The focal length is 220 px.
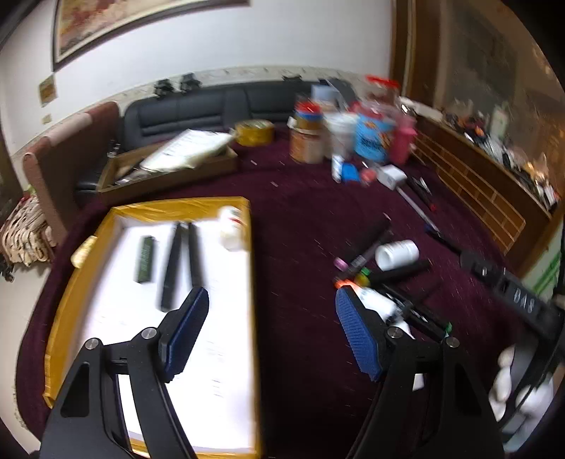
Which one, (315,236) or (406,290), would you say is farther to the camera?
(315,236)

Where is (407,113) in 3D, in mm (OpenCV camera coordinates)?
(347, -305, 417)

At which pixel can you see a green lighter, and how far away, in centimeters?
(145, 258), 25.7 centimeters

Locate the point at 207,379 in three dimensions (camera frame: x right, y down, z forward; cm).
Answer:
(-6.1, 13.8, 16.6)

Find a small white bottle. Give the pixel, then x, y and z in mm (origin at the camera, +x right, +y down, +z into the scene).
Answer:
[230, 228], at (-54, -6, 278)

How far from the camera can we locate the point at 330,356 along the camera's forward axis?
0.190 metres

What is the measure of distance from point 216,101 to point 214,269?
1394 millimetres

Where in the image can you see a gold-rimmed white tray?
(246, 247)

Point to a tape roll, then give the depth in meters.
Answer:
(254, 132), 0.550 meters

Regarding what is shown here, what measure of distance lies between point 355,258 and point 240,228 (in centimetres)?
15.7

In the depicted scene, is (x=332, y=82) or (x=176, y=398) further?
(x=332, y=82)

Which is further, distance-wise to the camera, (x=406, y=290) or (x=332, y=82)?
(x=332, y=82)

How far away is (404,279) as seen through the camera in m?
0.254

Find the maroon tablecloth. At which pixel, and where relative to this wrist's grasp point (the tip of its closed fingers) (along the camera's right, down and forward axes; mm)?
(311, 212), offset (65, -68, 225)

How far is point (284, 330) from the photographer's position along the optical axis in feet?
0.698

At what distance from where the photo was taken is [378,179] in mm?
446

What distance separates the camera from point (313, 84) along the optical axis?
52.09 inches

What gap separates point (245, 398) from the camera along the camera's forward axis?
0.155m

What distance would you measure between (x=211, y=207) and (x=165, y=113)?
137.2 centimetres

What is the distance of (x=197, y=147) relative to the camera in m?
0.452

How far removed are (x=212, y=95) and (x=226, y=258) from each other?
1.412m

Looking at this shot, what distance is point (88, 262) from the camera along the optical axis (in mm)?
220
